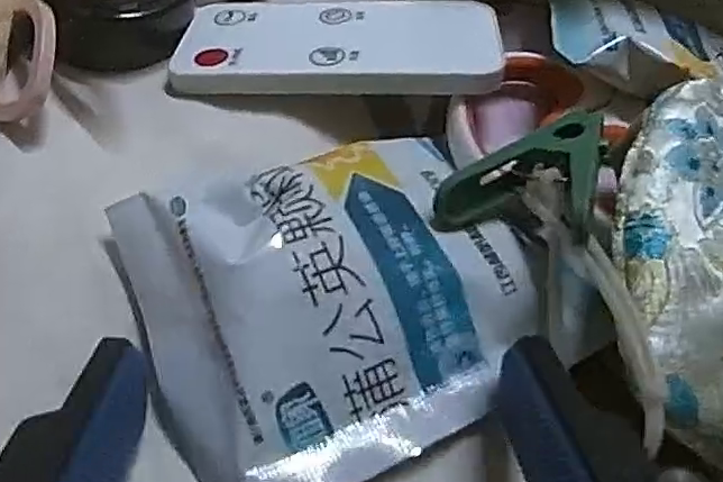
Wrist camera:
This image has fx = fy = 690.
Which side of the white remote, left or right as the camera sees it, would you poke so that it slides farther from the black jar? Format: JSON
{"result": "left"}
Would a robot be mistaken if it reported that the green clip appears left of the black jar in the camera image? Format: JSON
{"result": "yes"}
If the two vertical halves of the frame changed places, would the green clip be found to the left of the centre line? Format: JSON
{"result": "yes"}
